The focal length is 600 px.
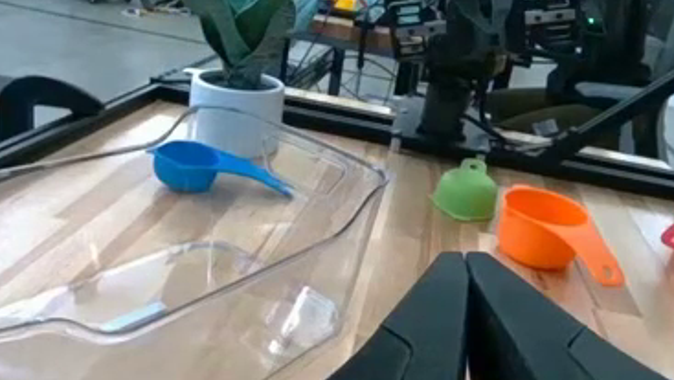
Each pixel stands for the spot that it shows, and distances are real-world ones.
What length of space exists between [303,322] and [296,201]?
0.634 ft

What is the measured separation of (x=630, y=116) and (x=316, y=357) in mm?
541

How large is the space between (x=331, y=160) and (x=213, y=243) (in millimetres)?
234

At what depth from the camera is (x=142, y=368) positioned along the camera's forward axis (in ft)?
1.164

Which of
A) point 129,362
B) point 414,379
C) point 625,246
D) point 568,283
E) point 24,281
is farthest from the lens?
point 625,246

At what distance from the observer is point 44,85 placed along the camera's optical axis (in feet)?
2.122

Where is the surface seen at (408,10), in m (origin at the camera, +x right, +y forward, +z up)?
(0.073, 0.590, 0.180)

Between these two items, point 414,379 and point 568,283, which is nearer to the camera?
point 414,379

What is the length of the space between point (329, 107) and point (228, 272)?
1.375 feet

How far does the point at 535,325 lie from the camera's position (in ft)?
0.239

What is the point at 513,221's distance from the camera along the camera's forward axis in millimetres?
523

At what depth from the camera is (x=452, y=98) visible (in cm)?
72.9

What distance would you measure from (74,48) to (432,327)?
4.271 metres

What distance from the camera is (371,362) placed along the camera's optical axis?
66mm

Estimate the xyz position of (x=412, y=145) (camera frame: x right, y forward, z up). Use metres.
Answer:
(0.099, 0.759, 0.057)

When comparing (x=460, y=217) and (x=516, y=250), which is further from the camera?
(x=460, y=217)

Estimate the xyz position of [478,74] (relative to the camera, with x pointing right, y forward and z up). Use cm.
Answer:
(17.2, 70.4, 14.0)

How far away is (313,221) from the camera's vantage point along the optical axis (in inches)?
21.59

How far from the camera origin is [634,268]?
1.760 feet

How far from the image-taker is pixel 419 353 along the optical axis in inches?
2.63

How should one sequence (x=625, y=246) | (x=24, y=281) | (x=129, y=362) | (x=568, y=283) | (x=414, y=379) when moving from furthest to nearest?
(x=625, y=246)
(x=568, y=283)
(x=24, y=281)
(x=129, y=362)
(x=414, y=379)

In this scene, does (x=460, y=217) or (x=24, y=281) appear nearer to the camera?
(x=24, y=281)

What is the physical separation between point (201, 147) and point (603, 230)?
422 millimetres
